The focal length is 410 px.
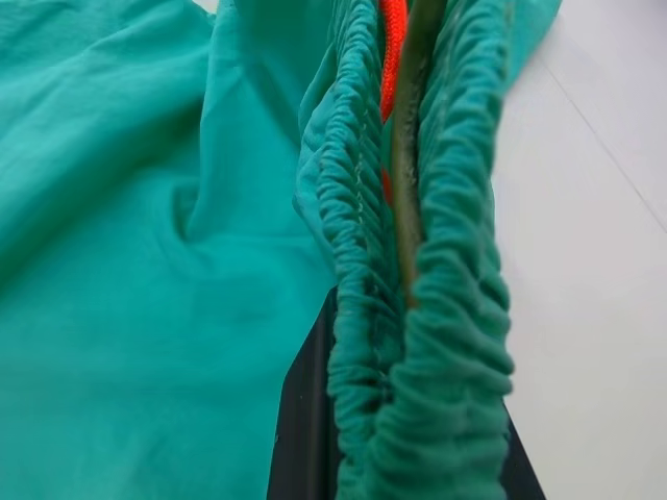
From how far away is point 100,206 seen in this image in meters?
0.14

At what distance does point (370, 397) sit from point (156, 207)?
4.47 inches

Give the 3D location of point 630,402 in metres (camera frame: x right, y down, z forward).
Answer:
(0.149, 0.076, 0.202)

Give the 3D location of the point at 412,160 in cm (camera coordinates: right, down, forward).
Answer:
(1.3, -1.5, 6.6)

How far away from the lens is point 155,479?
0.12 meters

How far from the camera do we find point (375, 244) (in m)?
0.07

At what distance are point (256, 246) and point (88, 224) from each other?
0.06 m

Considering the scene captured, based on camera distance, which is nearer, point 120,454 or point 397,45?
point 397,45

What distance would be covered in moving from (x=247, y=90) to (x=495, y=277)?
0.12 metres

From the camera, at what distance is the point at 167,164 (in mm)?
151

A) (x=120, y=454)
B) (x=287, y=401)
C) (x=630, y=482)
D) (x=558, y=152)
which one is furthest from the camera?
(x=558, y=152)

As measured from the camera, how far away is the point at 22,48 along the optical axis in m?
0.16

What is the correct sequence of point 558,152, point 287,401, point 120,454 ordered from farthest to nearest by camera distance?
1. point 558,152
2. point 120,454
3. point 287,401

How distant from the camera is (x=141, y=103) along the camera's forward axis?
14.8cm

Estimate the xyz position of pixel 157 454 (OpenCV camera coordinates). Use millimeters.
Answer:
(-51, 60, 120)

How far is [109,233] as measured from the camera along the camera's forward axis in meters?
0.14

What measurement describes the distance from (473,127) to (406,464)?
0.05 meters

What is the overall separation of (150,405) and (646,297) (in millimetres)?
258

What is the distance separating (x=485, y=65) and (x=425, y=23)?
15 millimetres

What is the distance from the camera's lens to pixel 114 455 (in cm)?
12.1

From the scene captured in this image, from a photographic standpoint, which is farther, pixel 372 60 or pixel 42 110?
pixel 42 110

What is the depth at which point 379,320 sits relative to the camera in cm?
6.4

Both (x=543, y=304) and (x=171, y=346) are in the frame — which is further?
(x=543, y=304)
